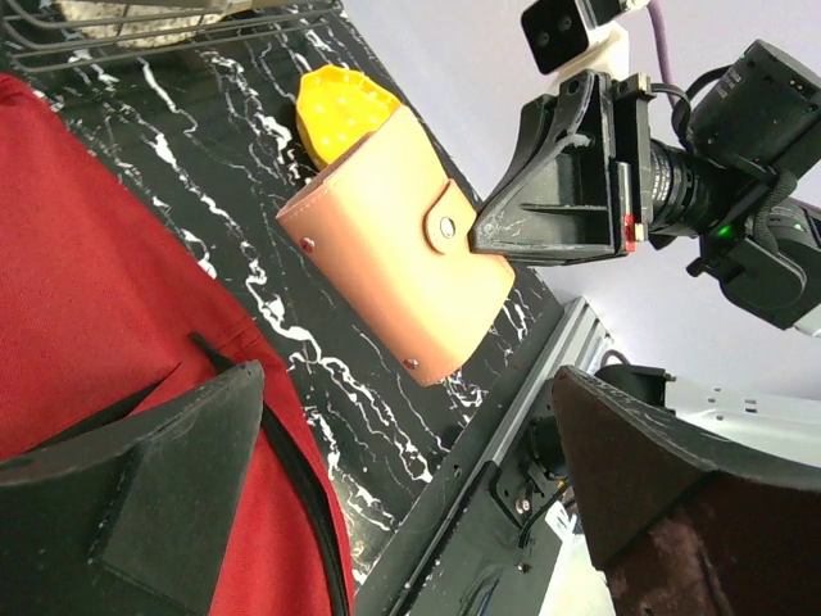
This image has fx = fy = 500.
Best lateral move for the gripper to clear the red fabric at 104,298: right.
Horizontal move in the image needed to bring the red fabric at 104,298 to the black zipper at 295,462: right.
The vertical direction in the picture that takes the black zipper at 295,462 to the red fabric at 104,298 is up.
